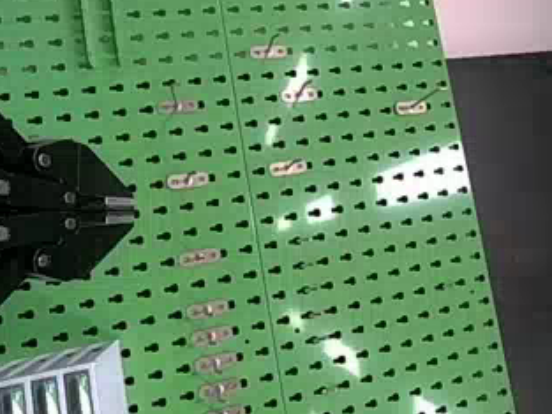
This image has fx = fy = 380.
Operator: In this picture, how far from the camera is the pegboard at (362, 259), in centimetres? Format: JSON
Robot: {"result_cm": 78.4}
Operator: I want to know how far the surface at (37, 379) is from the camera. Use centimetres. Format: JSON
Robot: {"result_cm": 53.3}
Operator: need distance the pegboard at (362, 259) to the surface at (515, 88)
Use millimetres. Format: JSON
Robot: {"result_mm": 620}
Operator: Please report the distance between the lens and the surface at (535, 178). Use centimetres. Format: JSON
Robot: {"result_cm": 94.1}
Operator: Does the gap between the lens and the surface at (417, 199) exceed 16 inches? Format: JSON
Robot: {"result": true}
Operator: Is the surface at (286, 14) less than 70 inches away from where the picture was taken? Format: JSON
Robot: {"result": true}
